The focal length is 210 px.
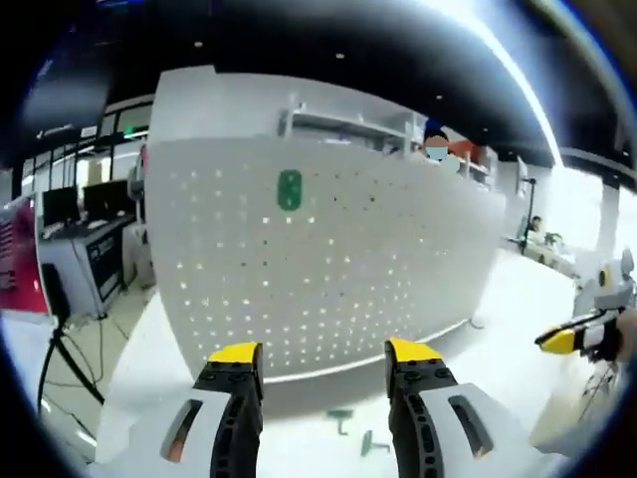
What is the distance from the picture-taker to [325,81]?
2318 mm

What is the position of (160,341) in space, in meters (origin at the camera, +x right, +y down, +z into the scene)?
(-0.350, 0.211, 0.326)

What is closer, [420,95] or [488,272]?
[488,272]

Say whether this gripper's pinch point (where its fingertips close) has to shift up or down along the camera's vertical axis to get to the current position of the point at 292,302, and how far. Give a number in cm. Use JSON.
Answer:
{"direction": "down", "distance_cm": 2.4}

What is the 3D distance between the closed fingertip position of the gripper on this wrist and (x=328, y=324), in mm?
186

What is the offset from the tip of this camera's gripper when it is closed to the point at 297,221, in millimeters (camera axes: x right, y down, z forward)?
(-24, -75, 108)

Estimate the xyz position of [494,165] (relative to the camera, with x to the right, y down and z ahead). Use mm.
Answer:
(3895, -1764, 3345)

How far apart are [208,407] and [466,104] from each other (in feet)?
13.12

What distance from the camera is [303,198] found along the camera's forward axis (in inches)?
8.91

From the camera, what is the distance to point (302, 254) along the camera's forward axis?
0.811ft

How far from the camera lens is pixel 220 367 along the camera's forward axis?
7.6cm

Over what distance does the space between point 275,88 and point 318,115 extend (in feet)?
2.96

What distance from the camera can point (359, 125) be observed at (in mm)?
2187

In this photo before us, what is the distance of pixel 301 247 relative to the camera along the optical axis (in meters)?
0.24

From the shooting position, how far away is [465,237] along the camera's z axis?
13.81 inches

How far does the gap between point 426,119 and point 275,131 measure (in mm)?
2781

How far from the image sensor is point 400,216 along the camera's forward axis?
277 millimetres

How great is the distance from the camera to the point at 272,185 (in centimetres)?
21.1

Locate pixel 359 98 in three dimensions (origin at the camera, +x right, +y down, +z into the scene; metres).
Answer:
(0.566, -2.159, 2.564)

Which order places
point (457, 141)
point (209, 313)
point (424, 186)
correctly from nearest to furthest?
point (209, 313) < point (424, 186) < point (457, 141)

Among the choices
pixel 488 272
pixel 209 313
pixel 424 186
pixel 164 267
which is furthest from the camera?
pixel 488 272

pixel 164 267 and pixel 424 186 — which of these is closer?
pixel 164 267

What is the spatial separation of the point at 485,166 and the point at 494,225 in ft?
15.02

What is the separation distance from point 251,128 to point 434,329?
2682 mm

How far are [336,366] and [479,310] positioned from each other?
1.735ft

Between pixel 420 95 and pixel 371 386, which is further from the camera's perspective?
pixel 420 95

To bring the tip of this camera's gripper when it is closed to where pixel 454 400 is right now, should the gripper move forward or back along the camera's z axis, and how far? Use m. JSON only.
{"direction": "back", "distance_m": 0.082}
